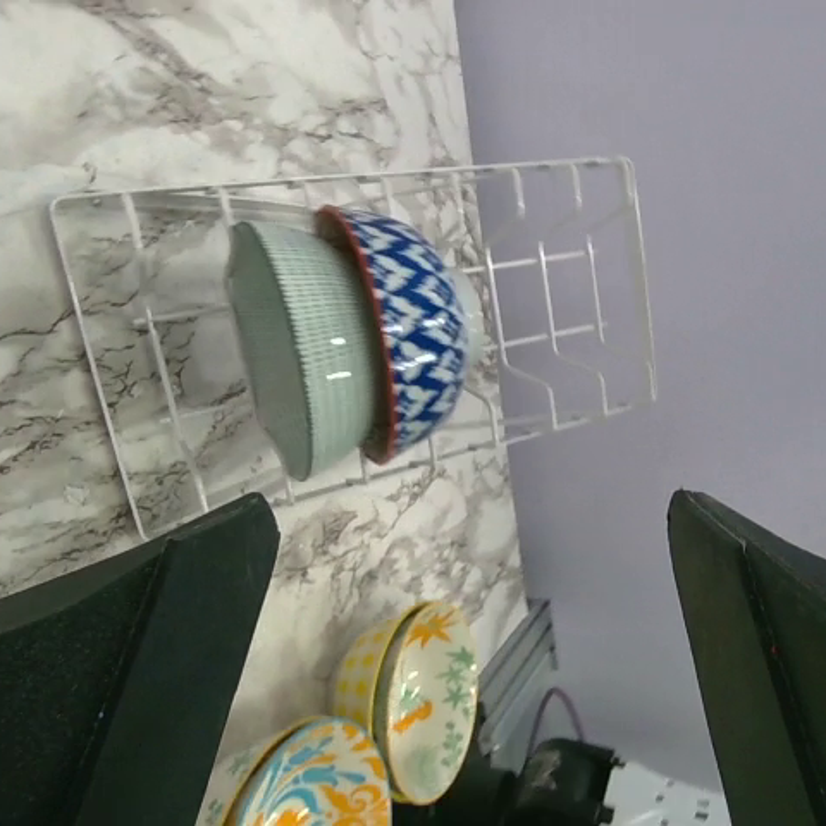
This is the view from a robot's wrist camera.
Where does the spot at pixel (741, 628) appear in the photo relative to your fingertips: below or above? below
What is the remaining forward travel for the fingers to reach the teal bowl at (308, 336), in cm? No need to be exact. 10 centimeters
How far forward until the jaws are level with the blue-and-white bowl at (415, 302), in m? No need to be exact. 0.12 meters
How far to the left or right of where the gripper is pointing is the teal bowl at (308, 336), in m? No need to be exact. 0.06 meters left
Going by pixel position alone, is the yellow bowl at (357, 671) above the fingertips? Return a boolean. false
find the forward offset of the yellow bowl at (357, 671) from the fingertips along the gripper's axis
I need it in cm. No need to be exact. 6 centimeters
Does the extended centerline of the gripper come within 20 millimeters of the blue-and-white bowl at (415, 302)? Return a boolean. false
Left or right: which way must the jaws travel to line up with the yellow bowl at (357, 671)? left
